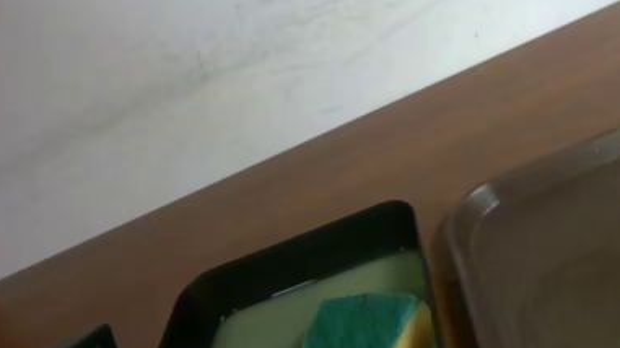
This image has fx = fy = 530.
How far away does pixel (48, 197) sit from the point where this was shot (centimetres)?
around 69.5 centimetres
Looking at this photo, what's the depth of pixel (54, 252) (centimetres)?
around 73.5 centimetres
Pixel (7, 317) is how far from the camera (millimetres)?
around 635 millimetres
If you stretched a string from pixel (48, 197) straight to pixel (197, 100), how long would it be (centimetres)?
around 23.0 centimetres
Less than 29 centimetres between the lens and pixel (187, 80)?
no
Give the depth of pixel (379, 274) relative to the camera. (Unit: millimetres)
around 377 millimetres
